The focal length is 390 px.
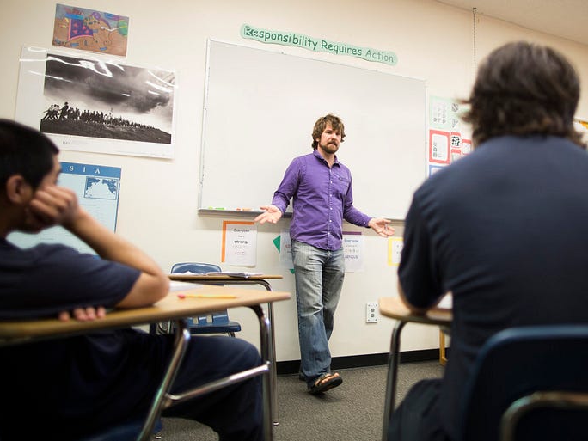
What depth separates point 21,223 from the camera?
80 centimetres

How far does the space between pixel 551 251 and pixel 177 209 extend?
7.75 feet

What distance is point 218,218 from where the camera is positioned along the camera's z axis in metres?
2.69

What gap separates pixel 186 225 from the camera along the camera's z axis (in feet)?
8.63

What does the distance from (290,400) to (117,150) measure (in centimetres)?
185

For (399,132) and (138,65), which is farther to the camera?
(399,132)

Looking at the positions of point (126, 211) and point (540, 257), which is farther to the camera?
point (126, 211)

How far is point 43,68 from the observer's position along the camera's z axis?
8.05 ft

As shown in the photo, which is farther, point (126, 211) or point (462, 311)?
point (126, 211)

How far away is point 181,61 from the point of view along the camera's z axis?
2.69m

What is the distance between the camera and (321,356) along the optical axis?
228cm

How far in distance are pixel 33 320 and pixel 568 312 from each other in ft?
2.80

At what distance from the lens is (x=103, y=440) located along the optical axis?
764 mm

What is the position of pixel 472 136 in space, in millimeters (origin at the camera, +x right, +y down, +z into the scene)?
(397, -187, 851)

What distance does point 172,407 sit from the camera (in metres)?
0.94

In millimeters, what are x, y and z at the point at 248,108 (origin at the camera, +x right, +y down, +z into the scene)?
(-317, -792, 2790)

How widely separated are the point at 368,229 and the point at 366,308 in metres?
0.61

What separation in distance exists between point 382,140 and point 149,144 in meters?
1.75

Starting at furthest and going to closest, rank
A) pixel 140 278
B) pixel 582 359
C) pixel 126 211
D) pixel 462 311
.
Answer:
pixel 126 211
pixel 140 278
pixel 462 311
pixel 582 359

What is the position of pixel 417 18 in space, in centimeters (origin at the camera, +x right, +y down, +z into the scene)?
(106, -174, 331)

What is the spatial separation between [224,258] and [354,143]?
1325 mm

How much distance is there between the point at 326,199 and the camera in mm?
2631

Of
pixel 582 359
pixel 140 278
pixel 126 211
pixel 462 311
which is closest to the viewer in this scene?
pixel 582 359
